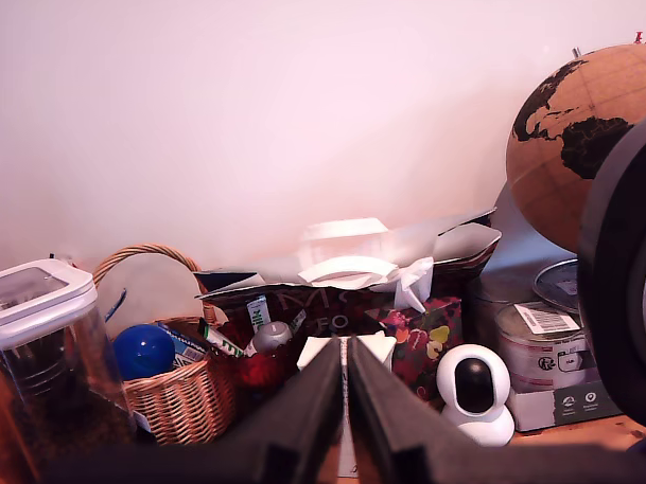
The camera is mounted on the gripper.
[INFO] closer to camera (the point at (564,53) vs the point at (209,459)): the point at (209,459)
[INFO] the point at (85,176) → the point at (478,156) length: 506 mm
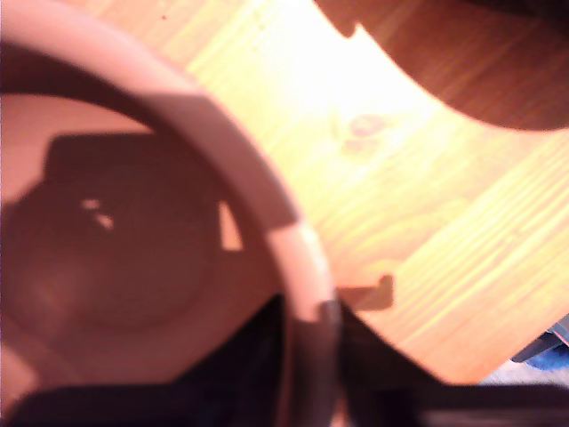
[INFO] closer to camera (the point at (256,405) vs the point at (396,109)): the point at (256,405)
[INFO] the point at (396,109) → the point at (210,88) length: 89 mm
